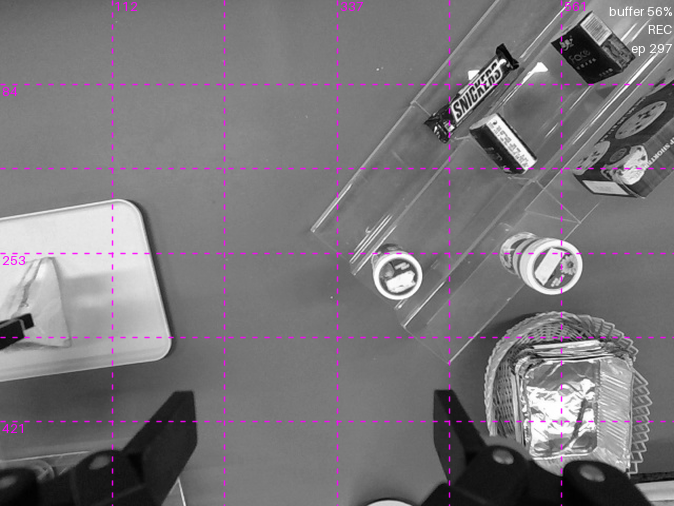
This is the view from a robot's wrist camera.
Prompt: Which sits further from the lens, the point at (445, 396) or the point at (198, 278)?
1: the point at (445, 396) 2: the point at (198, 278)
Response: 2: the point at (198, 278)

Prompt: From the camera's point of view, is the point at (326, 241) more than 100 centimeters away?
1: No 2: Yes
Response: 1: No

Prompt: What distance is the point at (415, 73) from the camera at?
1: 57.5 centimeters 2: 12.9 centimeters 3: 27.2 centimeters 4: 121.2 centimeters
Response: 1: 57.5 centimeters

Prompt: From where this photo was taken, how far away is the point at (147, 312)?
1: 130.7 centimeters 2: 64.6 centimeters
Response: 2: 64.6 centimeters

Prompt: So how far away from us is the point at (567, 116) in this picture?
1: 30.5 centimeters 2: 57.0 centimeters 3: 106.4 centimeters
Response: 2: 57.0 centimeters

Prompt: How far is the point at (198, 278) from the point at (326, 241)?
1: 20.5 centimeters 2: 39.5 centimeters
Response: 1: 20.5 centimeters

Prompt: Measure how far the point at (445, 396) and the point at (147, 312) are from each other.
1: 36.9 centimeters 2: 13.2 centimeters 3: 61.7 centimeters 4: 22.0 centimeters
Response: 3: 61.7 centimeters

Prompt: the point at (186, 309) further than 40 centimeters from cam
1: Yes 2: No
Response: 1: Yes

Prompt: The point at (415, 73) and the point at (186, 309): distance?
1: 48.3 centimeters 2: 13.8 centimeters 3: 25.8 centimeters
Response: 1: 48.3 centimeters

